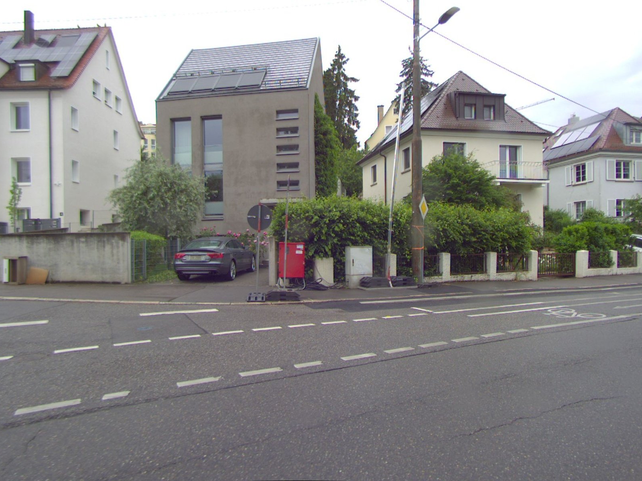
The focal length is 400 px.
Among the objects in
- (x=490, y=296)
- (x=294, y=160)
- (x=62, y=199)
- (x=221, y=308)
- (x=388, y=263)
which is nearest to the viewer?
(x=221, y=308)

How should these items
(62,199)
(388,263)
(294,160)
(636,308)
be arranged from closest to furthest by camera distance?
(636,308), (388,263), (294,160), (62,199)

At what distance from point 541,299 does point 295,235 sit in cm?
680

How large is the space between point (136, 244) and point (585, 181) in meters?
35.0

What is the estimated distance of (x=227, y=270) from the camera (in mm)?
12392

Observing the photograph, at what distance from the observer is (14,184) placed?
19.4 meters

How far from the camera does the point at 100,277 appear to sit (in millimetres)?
11725

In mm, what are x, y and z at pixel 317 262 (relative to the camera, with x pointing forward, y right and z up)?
(11679, -128, -616)

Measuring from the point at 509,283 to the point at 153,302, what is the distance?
37.8 feet

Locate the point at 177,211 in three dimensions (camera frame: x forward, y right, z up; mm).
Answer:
(15054, -5568, 1065)

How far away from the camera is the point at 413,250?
43.2ft

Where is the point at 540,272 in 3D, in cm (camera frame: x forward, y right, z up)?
(1756, 942, -133)

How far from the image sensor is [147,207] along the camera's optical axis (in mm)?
14535

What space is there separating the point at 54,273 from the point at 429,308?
11.0 metres

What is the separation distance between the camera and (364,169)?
33.2m

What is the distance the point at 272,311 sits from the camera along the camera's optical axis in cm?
935

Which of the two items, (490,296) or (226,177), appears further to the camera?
(226,177)

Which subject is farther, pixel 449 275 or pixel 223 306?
pixel 449 275

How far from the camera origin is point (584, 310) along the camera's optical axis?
8.97 metres

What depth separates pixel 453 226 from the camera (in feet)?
46.9

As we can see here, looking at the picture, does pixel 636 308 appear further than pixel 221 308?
Yes

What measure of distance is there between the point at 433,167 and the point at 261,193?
901 centimetres

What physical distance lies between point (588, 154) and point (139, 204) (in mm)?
34421
